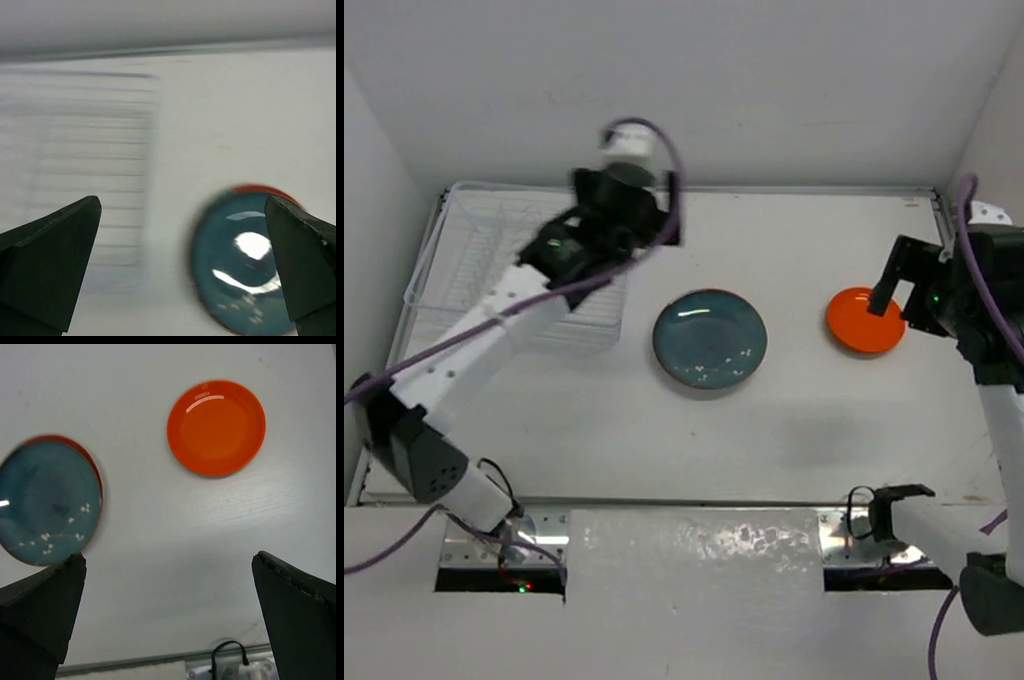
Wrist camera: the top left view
[request] Please estimate how far the teal plate at (239, 280) lies ahead of the gripper tips along its pointing axis. Give it in millimeters. Return JSON.
[reply] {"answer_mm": 54}
[request] Operator check: the teal plate at (239, 280) left or right of TCP? Return JSON.
[reply] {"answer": "right"}
